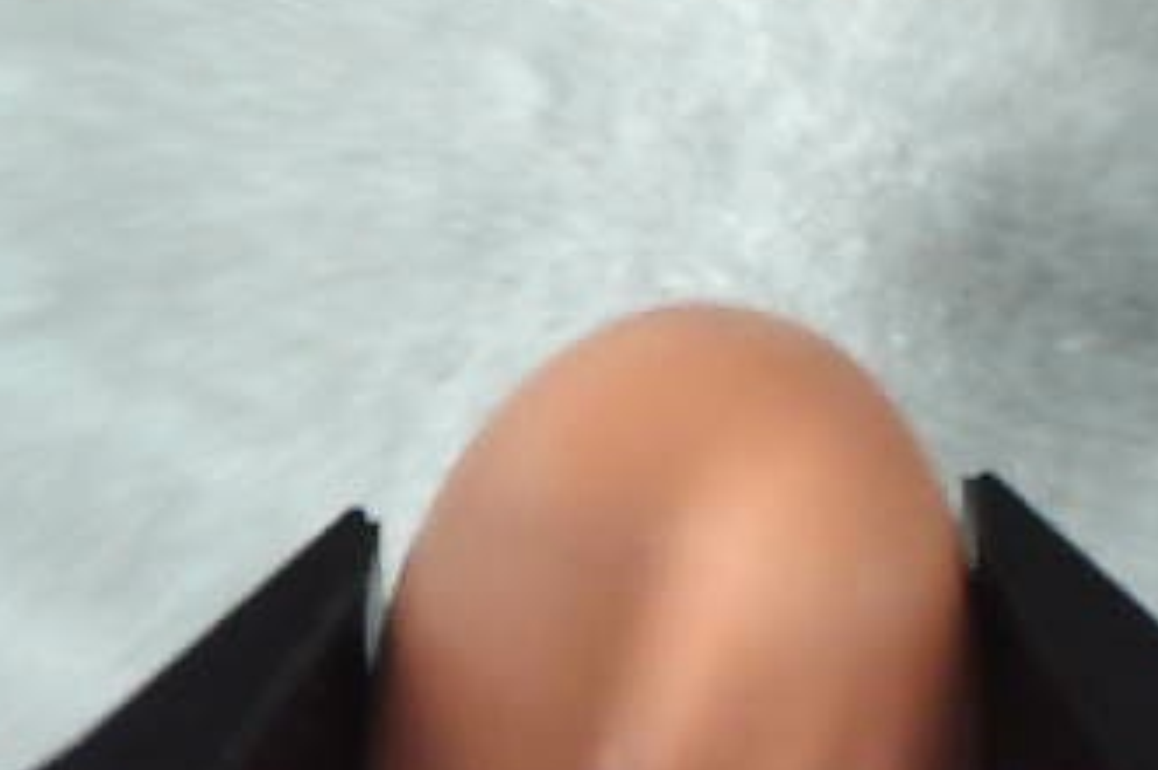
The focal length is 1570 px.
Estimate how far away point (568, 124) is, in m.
0.214
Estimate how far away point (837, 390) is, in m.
0.109
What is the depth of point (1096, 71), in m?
0.202
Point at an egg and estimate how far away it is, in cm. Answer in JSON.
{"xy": [669, 757], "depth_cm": 8.8}
